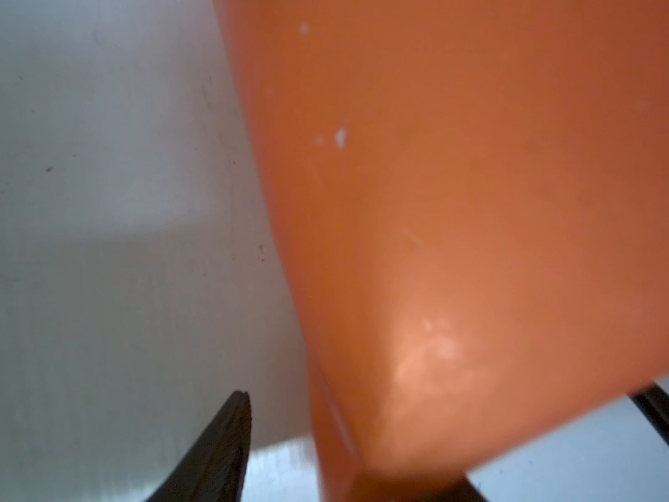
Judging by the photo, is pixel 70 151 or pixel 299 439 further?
pixel 299 439

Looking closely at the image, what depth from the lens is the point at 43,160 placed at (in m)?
0.09

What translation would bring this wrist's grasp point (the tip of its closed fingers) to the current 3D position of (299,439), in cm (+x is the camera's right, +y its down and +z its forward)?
(-0.9, 2.4, 2.4)

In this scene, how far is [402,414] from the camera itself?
0.08 metres

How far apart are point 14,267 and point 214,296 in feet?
0.22

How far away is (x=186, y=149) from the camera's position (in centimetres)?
10.6

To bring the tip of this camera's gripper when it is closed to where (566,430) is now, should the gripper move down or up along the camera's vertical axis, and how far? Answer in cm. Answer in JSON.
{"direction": "down", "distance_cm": 4.0}

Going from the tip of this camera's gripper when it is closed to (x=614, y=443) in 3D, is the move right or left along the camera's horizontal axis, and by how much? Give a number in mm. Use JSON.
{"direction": "right", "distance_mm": 166}

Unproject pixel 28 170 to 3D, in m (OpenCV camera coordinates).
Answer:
(-0.107, -0.027, 0.092)

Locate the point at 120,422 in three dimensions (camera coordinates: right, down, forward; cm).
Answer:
(-7.9, 5.9, 9.9)

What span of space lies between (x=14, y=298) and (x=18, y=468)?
0.06 meters

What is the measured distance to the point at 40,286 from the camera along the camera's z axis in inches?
3.65

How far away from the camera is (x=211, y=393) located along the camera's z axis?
10.8cm

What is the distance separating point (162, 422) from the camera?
0.10 m

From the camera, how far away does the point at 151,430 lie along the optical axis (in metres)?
0.10

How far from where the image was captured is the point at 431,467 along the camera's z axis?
6.6 centimetres

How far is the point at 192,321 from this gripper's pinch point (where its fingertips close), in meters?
0.06

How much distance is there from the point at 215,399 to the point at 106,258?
65 millimetres

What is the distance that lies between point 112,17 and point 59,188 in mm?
63

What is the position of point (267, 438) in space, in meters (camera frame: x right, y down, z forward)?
(-0.028, 0.072, 0.114)

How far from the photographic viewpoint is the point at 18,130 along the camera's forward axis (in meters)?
0.09
